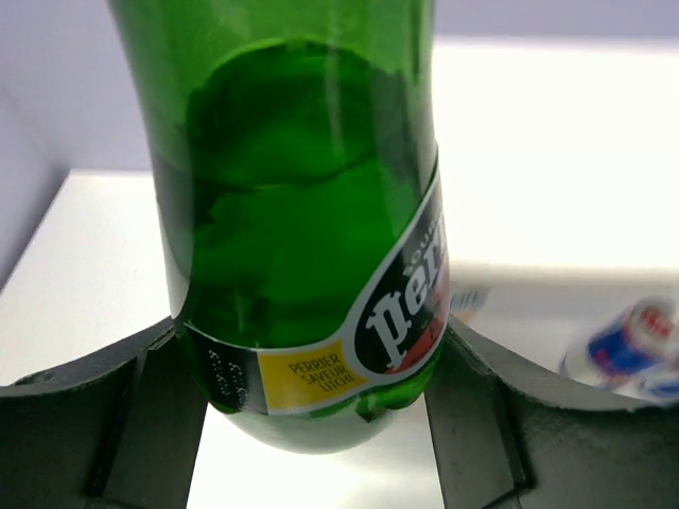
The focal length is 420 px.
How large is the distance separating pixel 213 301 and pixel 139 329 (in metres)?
0.548

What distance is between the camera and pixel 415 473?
0.463 metres

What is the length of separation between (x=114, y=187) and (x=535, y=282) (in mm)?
678

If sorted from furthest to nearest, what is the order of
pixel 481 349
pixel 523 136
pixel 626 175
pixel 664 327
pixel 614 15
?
pixel 626 175 > pixel 523 136 > pixel 614 15 > pixel 664 327 > pixel 481 349

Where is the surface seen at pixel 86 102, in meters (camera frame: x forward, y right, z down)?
(0.594, -0.364, -0.224)

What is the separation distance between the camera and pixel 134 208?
2.229 feet

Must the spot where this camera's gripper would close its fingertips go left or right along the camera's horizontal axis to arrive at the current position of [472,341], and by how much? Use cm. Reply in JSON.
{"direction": "right", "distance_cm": 3.9}

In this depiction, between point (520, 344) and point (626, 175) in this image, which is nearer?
point (520, 344)

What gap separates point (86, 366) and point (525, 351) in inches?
19.13

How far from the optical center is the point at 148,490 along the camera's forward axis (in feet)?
0.291

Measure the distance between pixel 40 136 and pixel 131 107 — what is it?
17.7 centimetres

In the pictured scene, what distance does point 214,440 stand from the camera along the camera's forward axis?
0.480 metres

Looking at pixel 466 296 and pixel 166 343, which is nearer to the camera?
pixel 166 343

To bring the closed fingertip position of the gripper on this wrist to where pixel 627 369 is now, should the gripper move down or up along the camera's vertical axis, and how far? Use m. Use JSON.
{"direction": "down", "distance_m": 0.080}

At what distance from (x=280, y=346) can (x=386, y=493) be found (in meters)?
0.451

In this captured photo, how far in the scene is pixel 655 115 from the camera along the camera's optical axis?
563 millimetres

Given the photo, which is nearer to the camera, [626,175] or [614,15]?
[614,15]

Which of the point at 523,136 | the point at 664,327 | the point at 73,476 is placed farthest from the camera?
the point at 523,136

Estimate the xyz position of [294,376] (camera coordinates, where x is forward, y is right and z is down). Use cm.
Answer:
(8.1, -0.8, 2.3)

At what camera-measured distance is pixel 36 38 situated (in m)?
0.521

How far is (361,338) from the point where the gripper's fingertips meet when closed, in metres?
0.071

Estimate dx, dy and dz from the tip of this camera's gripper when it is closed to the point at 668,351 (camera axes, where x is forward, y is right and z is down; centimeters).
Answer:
(19.0, 27.9, 6.0)

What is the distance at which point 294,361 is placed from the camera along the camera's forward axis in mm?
79

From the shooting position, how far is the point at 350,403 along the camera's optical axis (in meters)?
0.088

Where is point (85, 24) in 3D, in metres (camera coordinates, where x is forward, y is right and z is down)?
(0.503, -0.309, -0.285)

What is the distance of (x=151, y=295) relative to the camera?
589 millimetres

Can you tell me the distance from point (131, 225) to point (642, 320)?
67.6 centimetres
